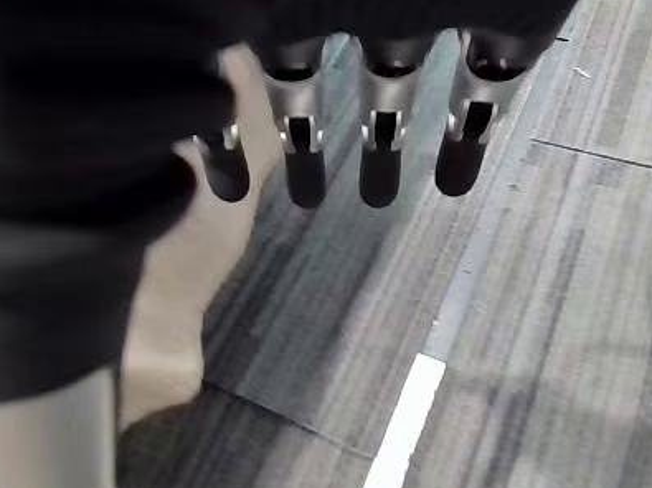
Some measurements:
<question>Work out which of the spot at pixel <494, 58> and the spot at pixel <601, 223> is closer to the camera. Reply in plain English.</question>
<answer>The spot at pixel <494, 58> is the nearer one.</answer>
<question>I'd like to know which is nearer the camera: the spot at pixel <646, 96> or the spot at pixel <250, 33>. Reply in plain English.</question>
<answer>The spot at pixel <250, 33> is closest.</answer>
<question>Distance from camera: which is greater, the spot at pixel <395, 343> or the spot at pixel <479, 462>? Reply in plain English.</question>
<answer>the spot at pixel <395, 343></answer>
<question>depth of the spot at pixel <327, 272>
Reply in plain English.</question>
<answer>The depth is 678 mm.</answer>
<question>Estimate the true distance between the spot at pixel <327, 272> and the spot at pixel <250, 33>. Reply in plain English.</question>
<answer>Roughly 616 mm.</answer>
